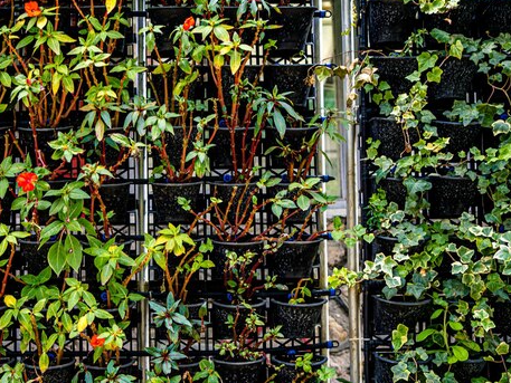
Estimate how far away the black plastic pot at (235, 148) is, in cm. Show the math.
Opposite edges: (210, 149), (259, 149)
Real span ≈ 18.2 cm
Apparent span = 259 − 210 = 49 px
Focal length ≈ 610 px
Depth = focal length × real span ÷ apparent span = 610 × 18.2 ÷ 49 = 226.6 cm
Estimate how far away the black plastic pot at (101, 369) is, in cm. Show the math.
Opposite edges: (85, 368), (137, 367)
Real span ≈ 18.8 cm
Apparent span = √((137 − 85)² + (368 − 367)²) = 52 px
Depth = focal length × real span ÷ apparent span = 610 × 18.8 ÷ 52 = 220.5 cm
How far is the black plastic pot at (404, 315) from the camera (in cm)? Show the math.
Opposite edges: (371, 312), (430, 312)
Real span ≈ 20.9 cm
Apparent span = 430 − 371 = 59 px
Depth = focal length × real span ÷ apparent span = 610 × 20.9 ÷ 59 = 216.1 cm
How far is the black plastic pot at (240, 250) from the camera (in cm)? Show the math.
Opposite edges: (212, 251), (261, 251)
Real span ≈ 17.6 cm
Apparent span = 261 − 212 = 49 px
Depth = focal length × real span ÷ apparent span = 610 × 17.6 ÷ 49 = 219.1 cm
